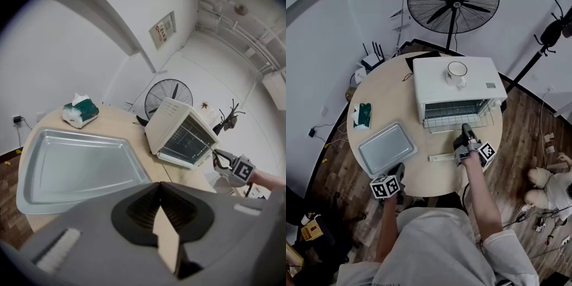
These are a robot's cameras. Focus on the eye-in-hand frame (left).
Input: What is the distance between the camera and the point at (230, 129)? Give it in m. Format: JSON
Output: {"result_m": 1.13}
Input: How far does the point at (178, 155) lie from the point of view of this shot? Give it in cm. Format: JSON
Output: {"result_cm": 47}
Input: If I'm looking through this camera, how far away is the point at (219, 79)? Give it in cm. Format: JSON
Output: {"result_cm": 97}
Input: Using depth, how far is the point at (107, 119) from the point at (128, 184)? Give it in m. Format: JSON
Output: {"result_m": 0.36}
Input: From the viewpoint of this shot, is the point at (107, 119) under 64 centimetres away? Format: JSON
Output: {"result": true}
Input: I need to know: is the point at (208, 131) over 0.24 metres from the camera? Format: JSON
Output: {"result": true}
